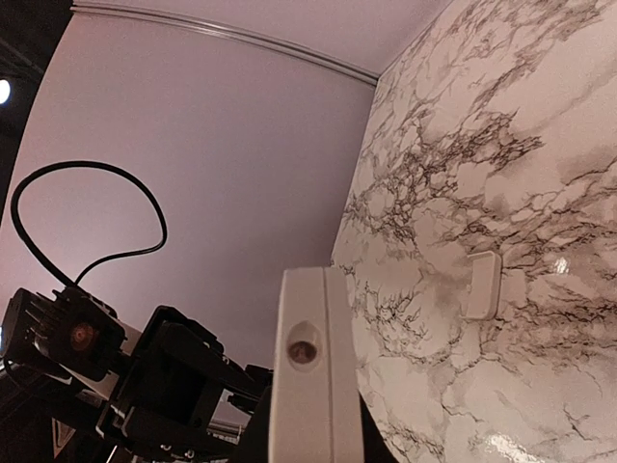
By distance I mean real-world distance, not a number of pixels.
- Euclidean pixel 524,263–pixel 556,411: 0.110 m
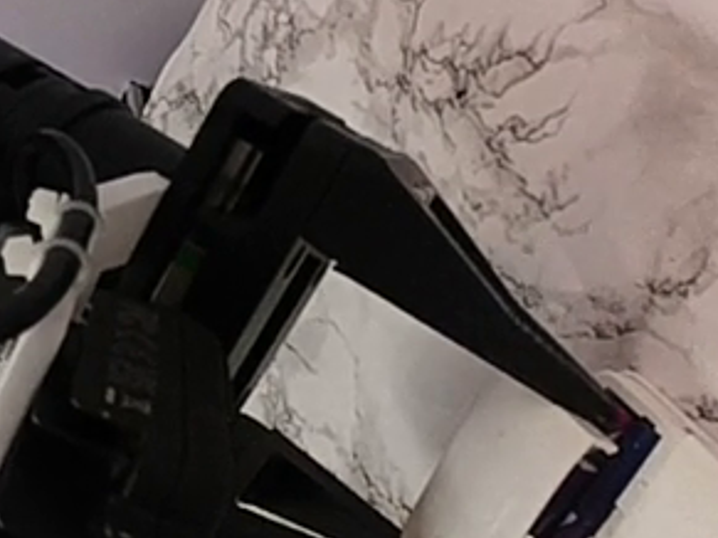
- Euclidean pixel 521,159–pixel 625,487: 0.120 m
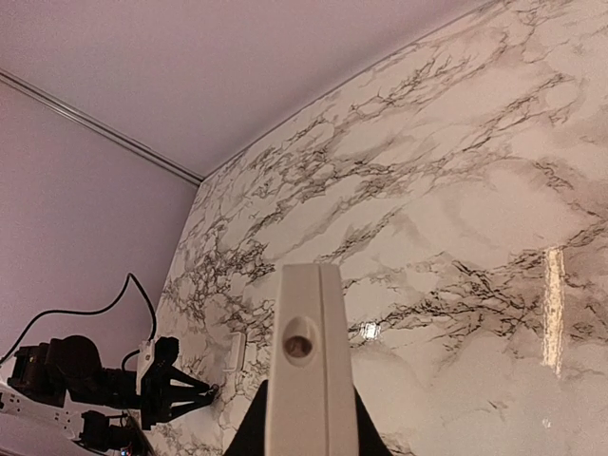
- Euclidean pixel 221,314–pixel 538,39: 0.566 m
